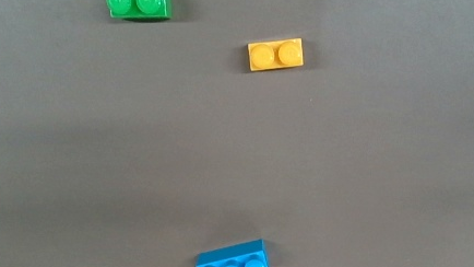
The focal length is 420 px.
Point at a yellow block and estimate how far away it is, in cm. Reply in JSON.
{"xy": [283, 53], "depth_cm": 48.9}
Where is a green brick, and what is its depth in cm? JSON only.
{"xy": [128, 2], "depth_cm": 45.7}
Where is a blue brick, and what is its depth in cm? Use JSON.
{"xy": [233, 263], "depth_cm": 57.6}
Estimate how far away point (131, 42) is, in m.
0.518
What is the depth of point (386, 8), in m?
0.517
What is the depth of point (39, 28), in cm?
50.8
